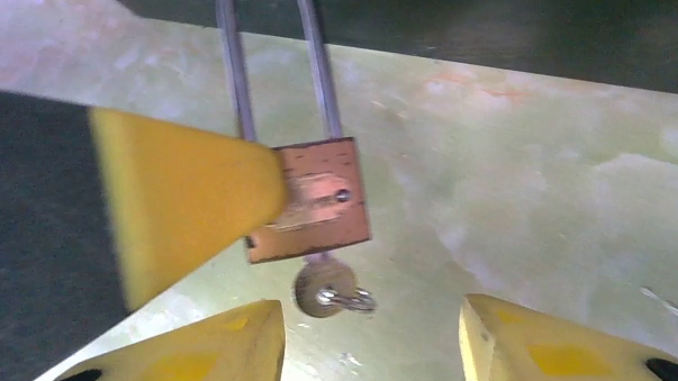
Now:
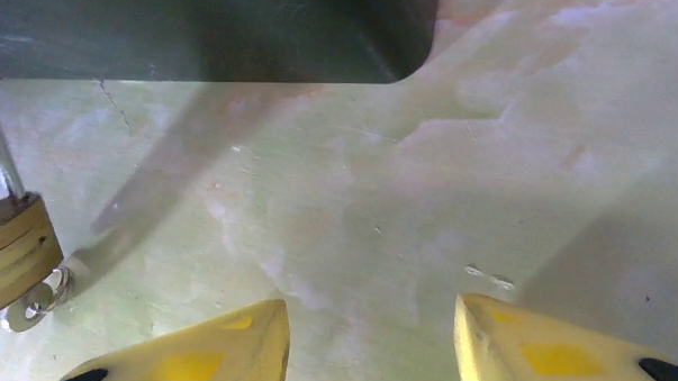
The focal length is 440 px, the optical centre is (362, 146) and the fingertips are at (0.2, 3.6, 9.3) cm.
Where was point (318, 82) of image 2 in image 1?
[525, 87]
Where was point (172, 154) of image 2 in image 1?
[358, 114]
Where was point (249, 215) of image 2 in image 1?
[434, 190]
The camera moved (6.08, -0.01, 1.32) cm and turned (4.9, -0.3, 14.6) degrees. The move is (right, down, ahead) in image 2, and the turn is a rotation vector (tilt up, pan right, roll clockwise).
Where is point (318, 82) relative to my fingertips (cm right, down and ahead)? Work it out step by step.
Same point in image 1: (525, 87)
Lens distortion: small
Without the rotation = (525, 87) rotated by (-4.9, 0.3, -14.6) degrees = (510, 86)
Parallax in x = 510 - 318 = 192 px
Pixels from centre = 510 - 362 = 148 px
Depth = (focal length · move right - pixels from centre · move ahead) / parallax = (440 · 6.08 - 148 · 1.32) / 192 = (2675.2 - 195.36) / 192 = 2479.84 / 192 = 12.9 cm
Right of the camera = (x - centre x) · depth / focal length = (318 - 362) · 12.9 / 440 = -1.3 cm
Down from the camera = (y - centre y) · depth / focal length = (82 - 146) · 12.9 / 440 = -1.9 cm
From the fingertips = (right, down, depth) - fingertips = (-1.3, -1.9, 12.9) - (0.2, 3.6, 9.3) = (-1.5, -5.5, 3.6) cm
Between the fingers? no
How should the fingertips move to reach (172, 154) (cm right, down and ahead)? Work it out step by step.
Same point in image 1: (358, 114)
Lens distortion: small
Without the rotation = (358, 114) rotated by (-4.9, 0.3, -14.6) degrees = (357, 153)
Parallax in x = 357 - 172 = 185 px
Pixels from centre = 357 - 362 = -5 px
Depth = (focal length · move right - pixels from centre · move ahead) / parallax = (440 · 6.08 - (-5) · 1.32) / 185 = (2675.2 - (-6.6)) / 185 = 2681.8 / 185 = 14.5 cm
Right of the camera = (x - centre x) · depth / focal length = (172 - 362) · 14.5 / 440 = -6.3 cm
Down from the camera = (y - centre y) · depth / focal length = (154 - 146) · 14.5 / 440 = 0.3 cm
From the fingertips = (right, down, depth) - fingertips = (-6.3, 0.3, 14.5) - (0.2, 3.6, 9.3) = (-6.5, -3.3, 5.2) cm
Between the fingers? no
